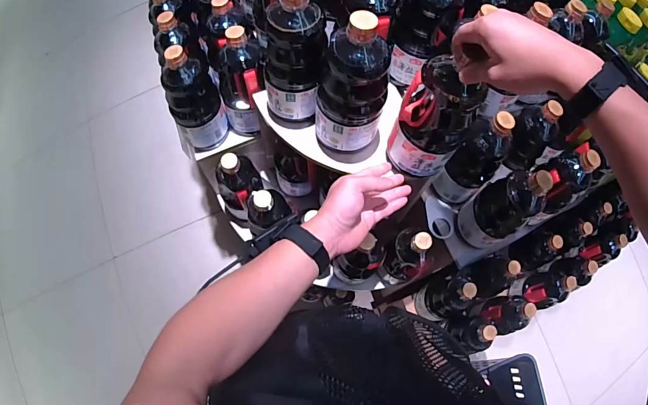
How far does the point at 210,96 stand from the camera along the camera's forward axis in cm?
69.6

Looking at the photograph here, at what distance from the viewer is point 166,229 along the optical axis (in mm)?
1595

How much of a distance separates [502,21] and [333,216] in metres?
0.29

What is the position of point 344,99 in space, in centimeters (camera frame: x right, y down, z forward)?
(2.7, -14.2, 51.1)

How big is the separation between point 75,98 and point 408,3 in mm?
2099

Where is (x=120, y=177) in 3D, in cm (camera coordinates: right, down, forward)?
(-97.3, -12.8, 164.1)

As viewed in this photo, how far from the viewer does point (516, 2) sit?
540mm

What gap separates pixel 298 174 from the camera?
2.607ft

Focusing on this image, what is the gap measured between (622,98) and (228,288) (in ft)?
1.37

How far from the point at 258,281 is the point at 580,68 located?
0.38 m

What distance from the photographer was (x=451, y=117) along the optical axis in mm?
466

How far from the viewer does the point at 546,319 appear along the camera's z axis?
4.736 feet

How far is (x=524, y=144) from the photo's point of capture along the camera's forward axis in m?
0.65

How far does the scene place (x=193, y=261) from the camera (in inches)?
60.41

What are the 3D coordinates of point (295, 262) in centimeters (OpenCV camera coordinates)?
(-3.2, 6.6, 42.2)

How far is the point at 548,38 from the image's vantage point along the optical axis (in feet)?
0.93
